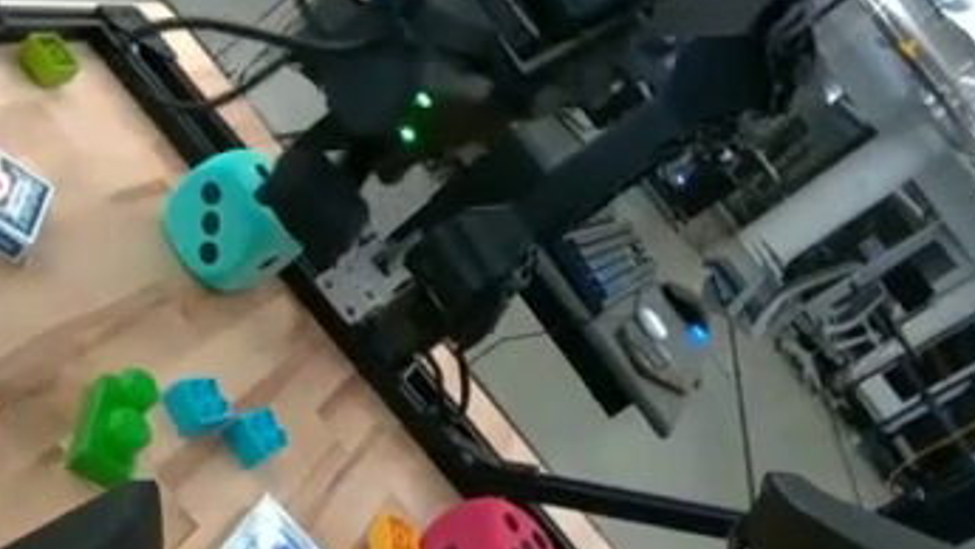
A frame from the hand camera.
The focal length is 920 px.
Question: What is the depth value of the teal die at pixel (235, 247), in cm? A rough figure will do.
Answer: 67

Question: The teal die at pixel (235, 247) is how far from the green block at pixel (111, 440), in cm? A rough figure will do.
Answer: 22

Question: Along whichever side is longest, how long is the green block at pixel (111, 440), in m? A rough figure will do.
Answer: 0.07

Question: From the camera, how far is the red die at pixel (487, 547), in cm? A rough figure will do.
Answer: 63

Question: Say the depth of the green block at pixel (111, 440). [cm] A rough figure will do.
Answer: 49

